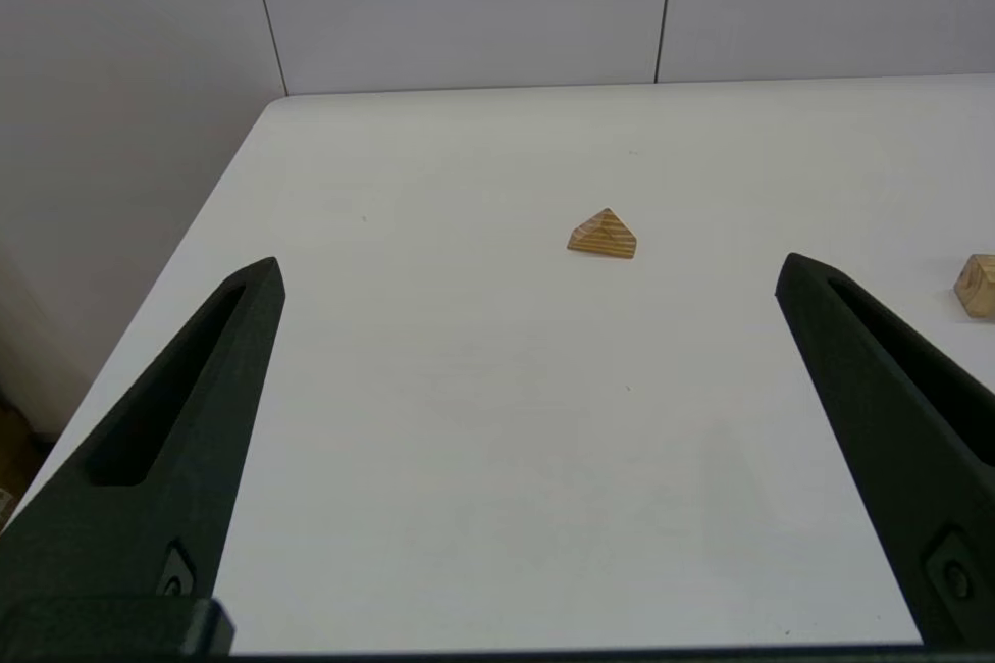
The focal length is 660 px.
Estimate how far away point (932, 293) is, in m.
0.432
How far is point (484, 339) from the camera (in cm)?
41.5
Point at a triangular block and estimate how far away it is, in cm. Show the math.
Pixel: (601, 236)
Opposite edges: (578, 227), (635, 236)
Size in the image = √((635 - 578)² + (236 - 227)²) = 58 px
Actual size ≈ 4.2 cm
Distance from the camera = focal length · actual size / size in the image = 660 · 4.2 / 58 = 47.8 cm
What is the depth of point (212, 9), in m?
0.650
